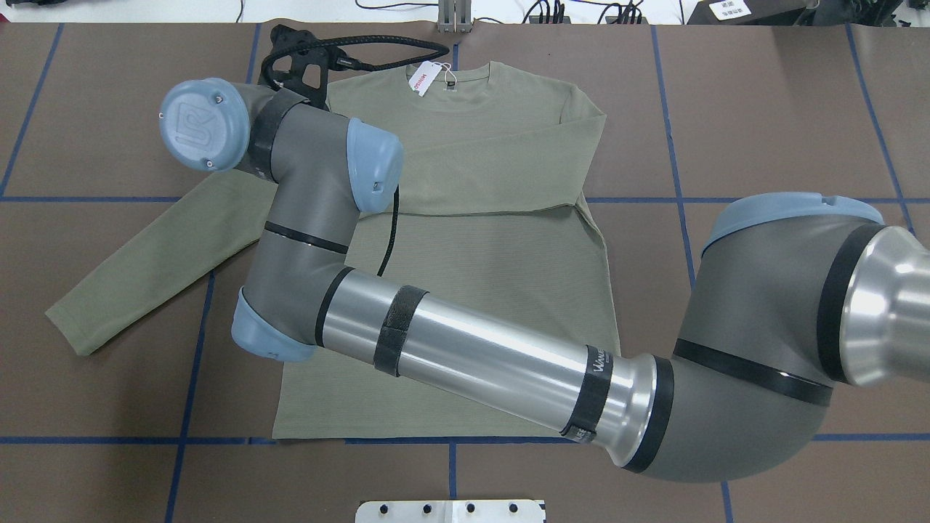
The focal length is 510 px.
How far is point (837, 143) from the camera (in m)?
0.94
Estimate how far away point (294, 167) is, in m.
0.43
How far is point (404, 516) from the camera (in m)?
0.71
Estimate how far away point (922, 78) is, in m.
1.01
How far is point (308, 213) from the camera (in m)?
0.43
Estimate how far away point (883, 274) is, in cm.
32.2
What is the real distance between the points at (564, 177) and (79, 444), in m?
0.86
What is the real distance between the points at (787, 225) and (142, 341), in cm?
87.6
